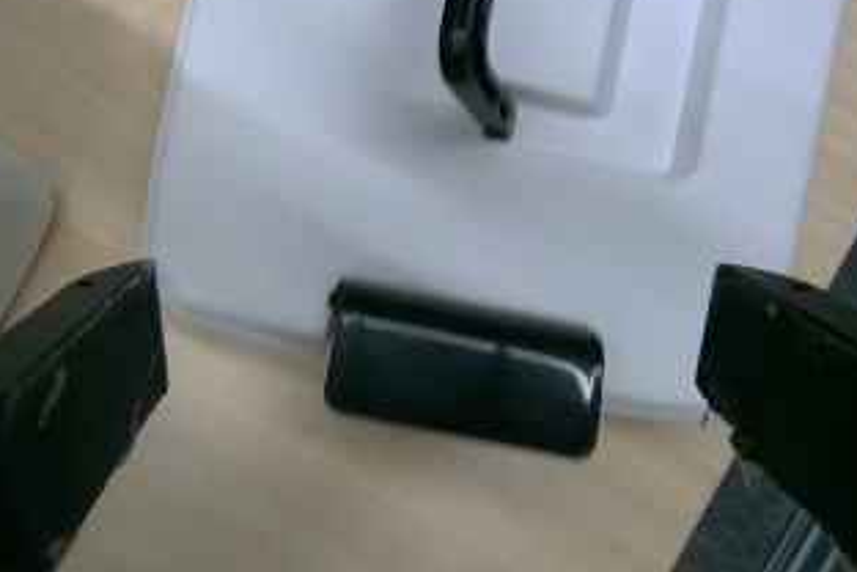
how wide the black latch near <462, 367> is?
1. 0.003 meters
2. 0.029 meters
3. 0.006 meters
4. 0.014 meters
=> 2. 0.029 meters
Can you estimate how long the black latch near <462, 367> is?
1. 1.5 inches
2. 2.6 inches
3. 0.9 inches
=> 2. 2.6 inches
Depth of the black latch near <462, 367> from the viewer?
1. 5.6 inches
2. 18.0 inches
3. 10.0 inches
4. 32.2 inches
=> 1. 5.6 inches
